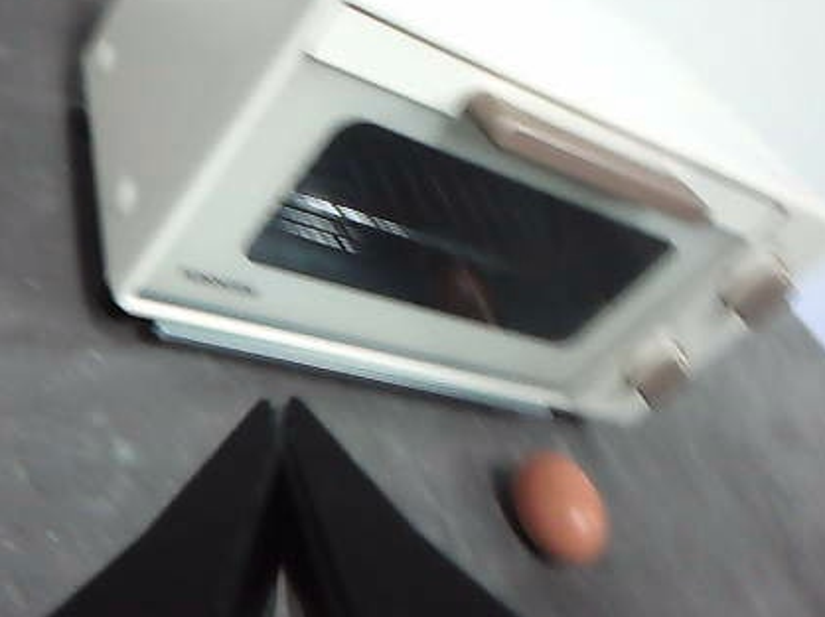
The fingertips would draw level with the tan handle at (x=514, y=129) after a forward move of 228 mm.
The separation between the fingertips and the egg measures 401 mm.
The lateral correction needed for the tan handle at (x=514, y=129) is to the right.
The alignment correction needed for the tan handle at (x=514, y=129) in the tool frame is 88 mm to the right and 21 mm down.
